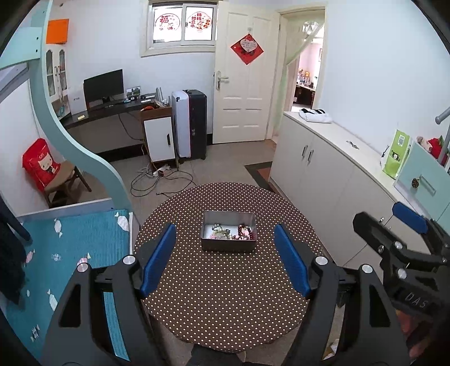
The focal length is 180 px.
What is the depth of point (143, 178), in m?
1.727
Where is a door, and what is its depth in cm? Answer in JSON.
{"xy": [245, 84], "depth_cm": 186.7}
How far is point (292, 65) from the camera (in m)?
1.852
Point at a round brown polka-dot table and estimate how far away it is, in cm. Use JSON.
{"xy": [225, 296], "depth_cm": 34.1}
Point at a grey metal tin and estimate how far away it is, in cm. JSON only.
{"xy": [228, 245], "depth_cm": 42.0}
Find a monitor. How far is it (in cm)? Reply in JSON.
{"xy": [104, 87], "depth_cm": 129.8}
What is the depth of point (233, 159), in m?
2.110
